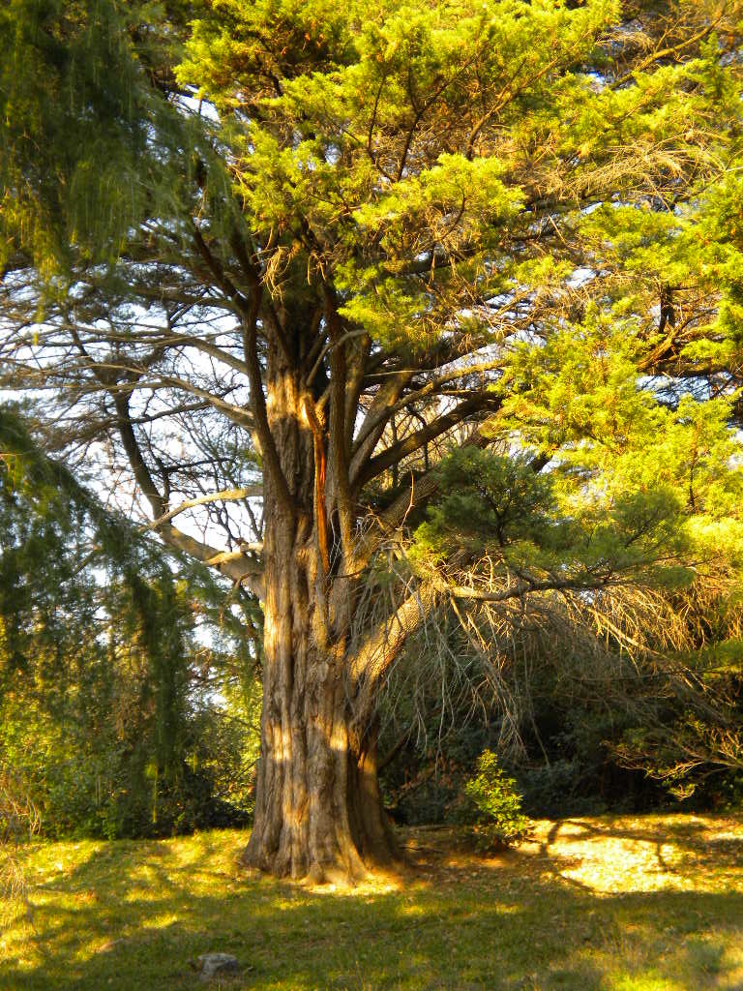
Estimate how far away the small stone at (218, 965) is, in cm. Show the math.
Opposite edges: (198, 967), (238, 962)
Actual span ≈ 31.2 cm
Span in the image = √((238 - 198)² + (967 - 962)²) = 40 px
Focal length ≈ 1000 px
Distance = focal length × actual span / span in the image = 1000 × 31.2 / 40 = 780.0 cm
